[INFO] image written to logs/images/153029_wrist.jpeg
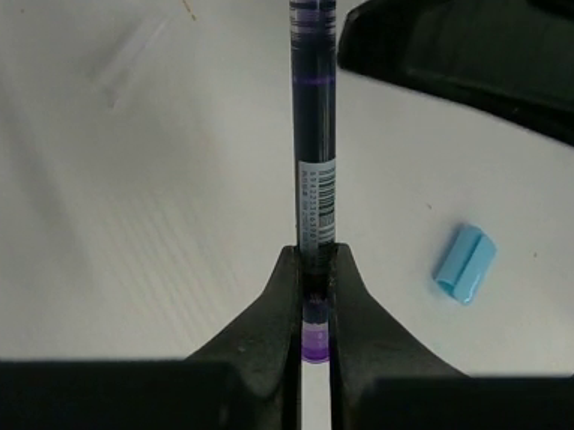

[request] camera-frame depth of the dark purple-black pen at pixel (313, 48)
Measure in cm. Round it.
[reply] It's 12 centimetres away.
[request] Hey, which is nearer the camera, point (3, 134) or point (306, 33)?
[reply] Closer: point (306, 33)
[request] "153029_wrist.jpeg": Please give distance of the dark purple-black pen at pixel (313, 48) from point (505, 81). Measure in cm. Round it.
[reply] roughly 4 centimetres
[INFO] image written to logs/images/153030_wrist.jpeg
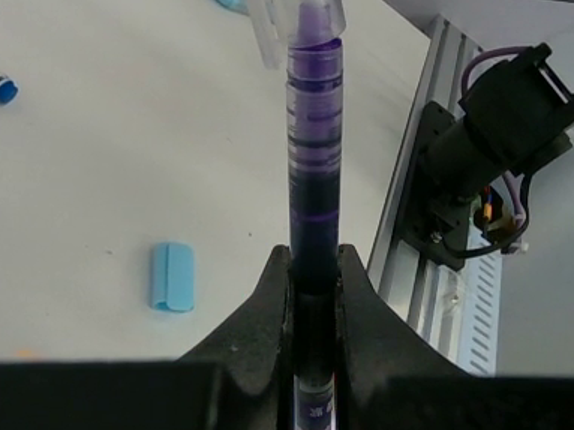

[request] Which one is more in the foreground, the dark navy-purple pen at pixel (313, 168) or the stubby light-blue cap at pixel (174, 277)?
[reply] It looks like the dark navy-purple pen is nearer.
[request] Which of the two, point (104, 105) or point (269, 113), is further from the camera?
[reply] I think point (269, 113).
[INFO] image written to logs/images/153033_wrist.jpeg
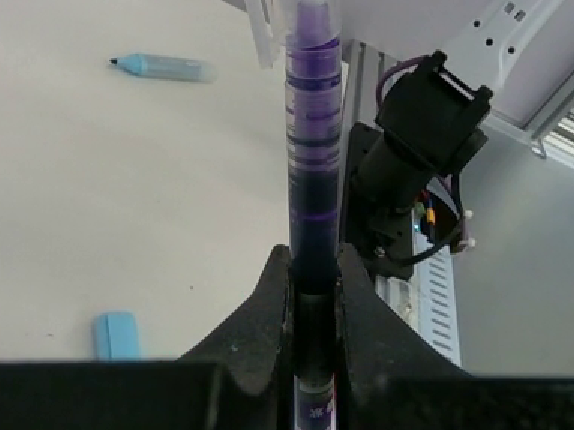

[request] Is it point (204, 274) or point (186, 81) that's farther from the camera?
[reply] Point (186, 81), it's more distant.
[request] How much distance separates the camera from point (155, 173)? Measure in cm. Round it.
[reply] Depth: 47 centimetres.
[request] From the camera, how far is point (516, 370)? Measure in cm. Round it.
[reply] The camera is 49 centimetres from point (516, 370).
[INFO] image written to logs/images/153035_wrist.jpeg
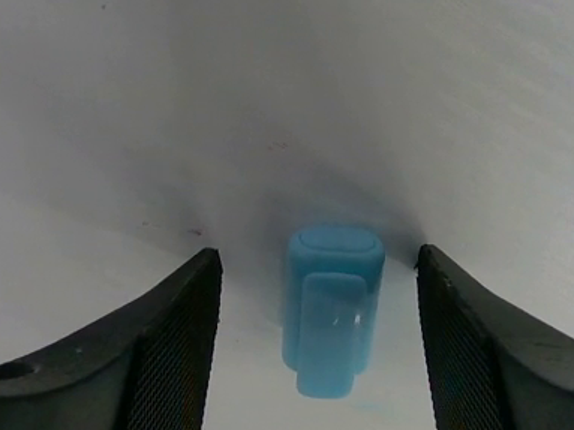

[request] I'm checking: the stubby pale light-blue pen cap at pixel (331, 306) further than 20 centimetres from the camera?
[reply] No.
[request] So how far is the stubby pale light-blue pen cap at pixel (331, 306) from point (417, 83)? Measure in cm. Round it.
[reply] I'd say 6 centimetres.
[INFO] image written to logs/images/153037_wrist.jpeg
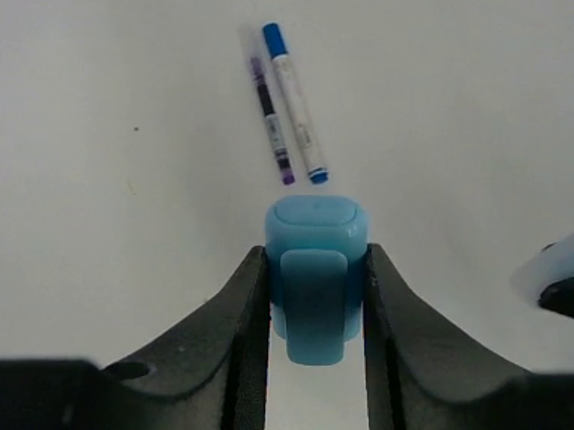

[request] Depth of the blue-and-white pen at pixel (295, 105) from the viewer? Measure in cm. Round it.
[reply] Approximately 48 centimetres.
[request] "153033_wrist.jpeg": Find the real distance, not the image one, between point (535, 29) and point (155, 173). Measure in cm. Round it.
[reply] Around 32 centimetres.
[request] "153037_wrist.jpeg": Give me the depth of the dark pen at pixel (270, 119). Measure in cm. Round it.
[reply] Looks like 47 centimetres.
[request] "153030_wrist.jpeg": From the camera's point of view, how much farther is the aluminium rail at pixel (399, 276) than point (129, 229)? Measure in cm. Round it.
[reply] Close to 10 centimetres.
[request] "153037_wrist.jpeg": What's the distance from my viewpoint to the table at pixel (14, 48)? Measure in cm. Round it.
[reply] It's roughly 43 centimetres from the lens.
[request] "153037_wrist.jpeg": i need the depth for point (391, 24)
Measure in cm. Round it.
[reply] About 55 centimetres.
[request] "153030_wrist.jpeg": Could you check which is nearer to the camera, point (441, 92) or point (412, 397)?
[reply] The nearer one is point (412, 397).
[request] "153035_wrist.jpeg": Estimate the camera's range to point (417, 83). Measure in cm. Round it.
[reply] Its depth is about 12 centimetres.
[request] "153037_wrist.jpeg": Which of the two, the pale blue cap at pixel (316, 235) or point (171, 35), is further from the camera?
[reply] Point (171, 35), by depth.
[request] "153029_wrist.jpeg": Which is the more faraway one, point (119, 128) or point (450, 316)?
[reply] Point (450, 316) lies farther out.
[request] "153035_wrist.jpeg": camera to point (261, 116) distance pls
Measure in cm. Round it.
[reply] Roughly 13 centimetres from the viewpoint.
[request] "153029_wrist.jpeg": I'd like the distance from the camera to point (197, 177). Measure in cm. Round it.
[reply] Roughly 26 centimetres from the viewpoint.
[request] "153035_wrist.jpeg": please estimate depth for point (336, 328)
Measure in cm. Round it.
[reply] 14 centimetres, roughly.
